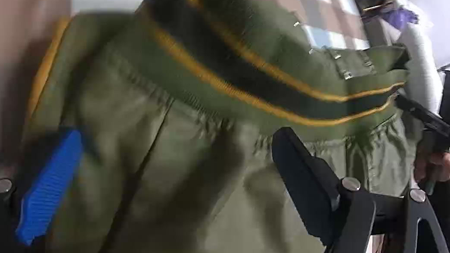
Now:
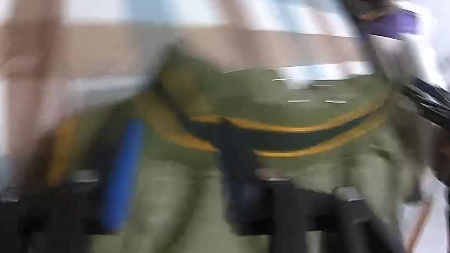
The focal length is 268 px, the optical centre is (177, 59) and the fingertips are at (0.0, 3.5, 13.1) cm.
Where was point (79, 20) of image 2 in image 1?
out of view
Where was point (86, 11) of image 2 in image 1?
out of view
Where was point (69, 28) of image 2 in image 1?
out of view
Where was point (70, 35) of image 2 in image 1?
out of view
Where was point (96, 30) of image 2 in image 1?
out of view
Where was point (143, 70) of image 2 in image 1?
out of view
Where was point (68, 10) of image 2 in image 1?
out of view
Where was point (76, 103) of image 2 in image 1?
[72, 11]
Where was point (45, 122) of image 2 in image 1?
[33, 27]
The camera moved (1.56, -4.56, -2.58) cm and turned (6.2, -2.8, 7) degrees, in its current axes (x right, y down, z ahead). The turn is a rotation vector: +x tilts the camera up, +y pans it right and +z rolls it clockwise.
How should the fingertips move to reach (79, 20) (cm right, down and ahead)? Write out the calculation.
Same point in image 1: out of view, so can't triangulate
Depth ~ 26.7 cm
Right of the camera ~ -10.4 cm
Down from the camera ~ -4.1 cm
Offset = (right, down, depth) - fingertips = (-10.4, -4.1, 26.7) - (0.0, 3.5, 13.1) = (-10.4, -7.6, 13.6) cm
Would closing now pinch that exact spot? no
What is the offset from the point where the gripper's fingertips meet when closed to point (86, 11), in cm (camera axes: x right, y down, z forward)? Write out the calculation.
Same point in image 1: out of view, so can't triangulate
Depth ~ 27.8 cm
Right of the camera ~ -10.0 cm
Down from the camera ~ -5.2 cm
Offset = (right, down, depth) - fingertips = (-10.0, -5.2, 27.8) - (0.0, 3.5, 13.1) = (-10.0, -8.7, 14.7) cm
Would closing now pinch that exact spot? no
